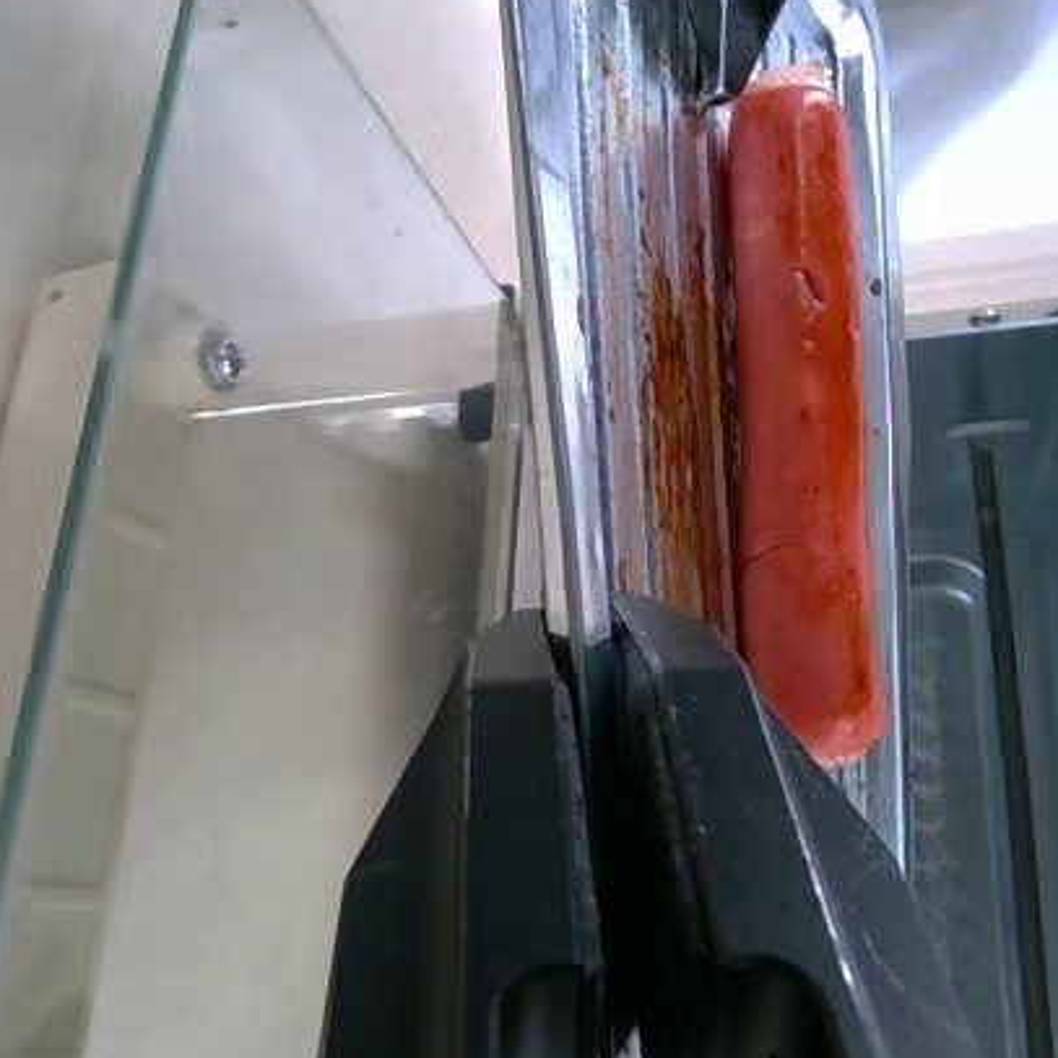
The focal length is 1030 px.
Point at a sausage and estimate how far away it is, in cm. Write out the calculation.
Location: (807, 391)
Opposite edges: (743, 419), (865, 412)
Span in the image = √((865 - 743)² + (419 - 412)²) = 122 px
Physical span ≈ 1.5 cm
Depth = focal length × physical span / span in the image = 1030 × 1.5 / 122 = 12.7 cm
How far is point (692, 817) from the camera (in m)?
0.063
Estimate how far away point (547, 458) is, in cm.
8.2
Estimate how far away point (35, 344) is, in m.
0.166
